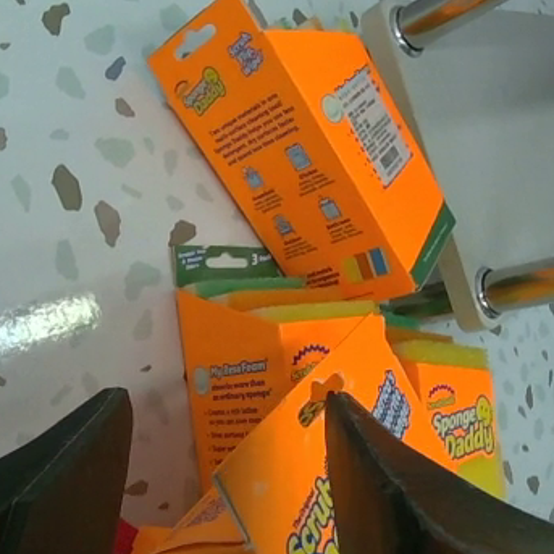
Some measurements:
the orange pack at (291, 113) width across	93 mm
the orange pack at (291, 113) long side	158 mm
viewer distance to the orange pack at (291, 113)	281 mm
